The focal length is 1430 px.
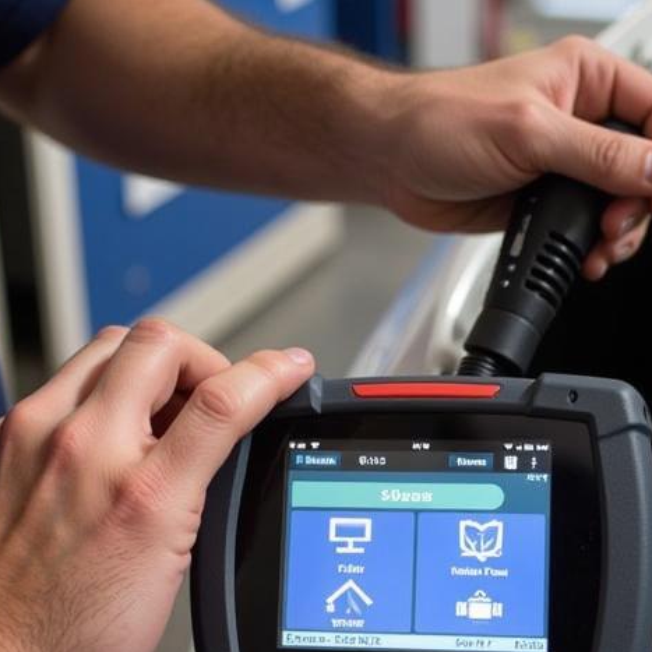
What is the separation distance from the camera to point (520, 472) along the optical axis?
612mm

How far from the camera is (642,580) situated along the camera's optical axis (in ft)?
1.89

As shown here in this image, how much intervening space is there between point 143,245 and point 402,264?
82cm

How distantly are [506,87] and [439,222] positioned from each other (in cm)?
12

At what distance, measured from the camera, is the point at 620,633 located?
571mm

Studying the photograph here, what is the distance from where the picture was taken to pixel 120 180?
8.51 feet

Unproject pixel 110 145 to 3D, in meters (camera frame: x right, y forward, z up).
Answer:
(-0.15, 1.05, 0.13)

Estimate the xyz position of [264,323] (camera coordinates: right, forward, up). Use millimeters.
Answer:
(-131, 3093, 4)

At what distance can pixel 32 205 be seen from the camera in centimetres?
256

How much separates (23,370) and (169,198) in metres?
0.47

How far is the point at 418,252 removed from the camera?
3420 mm

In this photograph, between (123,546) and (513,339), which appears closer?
(123,546)

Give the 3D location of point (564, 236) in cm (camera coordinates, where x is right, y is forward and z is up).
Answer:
(13, 79, 5)

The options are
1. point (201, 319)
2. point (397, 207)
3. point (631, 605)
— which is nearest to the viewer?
point (631, 605)

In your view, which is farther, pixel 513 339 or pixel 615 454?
pixel 513 339

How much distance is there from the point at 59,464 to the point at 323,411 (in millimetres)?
125

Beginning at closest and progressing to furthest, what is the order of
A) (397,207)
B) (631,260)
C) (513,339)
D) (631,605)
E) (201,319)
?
(631,605) < (513,339) < (397,207) < (631,260) < (201,319)

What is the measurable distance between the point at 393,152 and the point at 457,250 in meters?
0.17

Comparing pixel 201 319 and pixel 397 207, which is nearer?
pixel 397 207

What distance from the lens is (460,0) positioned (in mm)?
4003

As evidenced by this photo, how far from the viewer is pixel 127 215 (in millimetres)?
2645

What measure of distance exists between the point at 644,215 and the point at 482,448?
0.27 m

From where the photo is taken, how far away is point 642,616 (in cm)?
57
